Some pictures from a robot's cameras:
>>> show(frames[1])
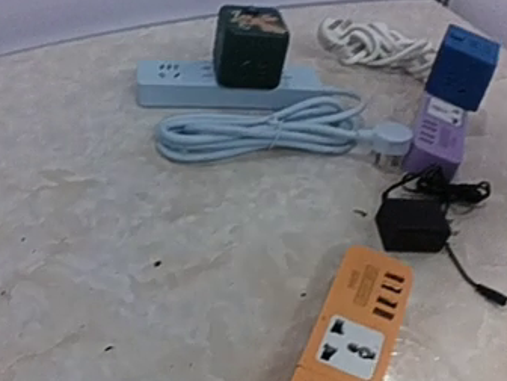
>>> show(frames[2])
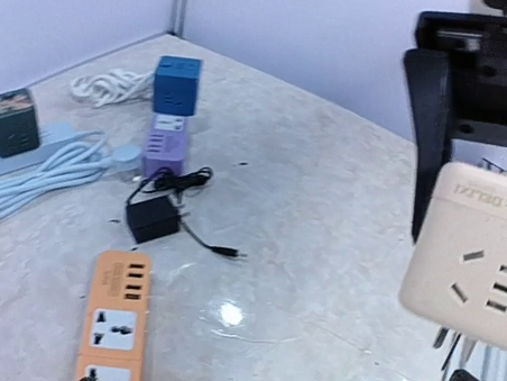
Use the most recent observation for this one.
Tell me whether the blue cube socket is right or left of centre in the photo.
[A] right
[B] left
B
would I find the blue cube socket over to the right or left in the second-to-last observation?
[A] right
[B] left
A
